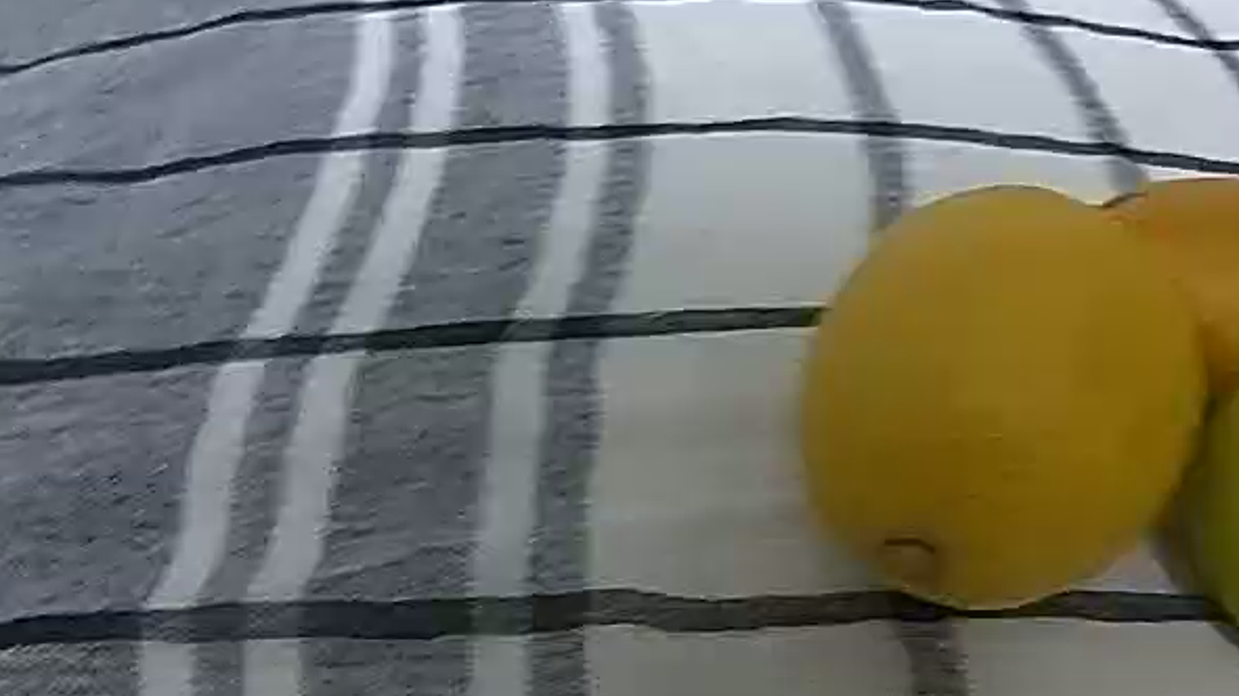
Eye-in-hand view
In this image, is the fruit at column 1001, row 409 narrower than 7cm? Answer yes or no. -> yes
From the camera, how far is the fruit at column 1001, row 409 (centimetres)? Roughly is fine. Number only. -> 15
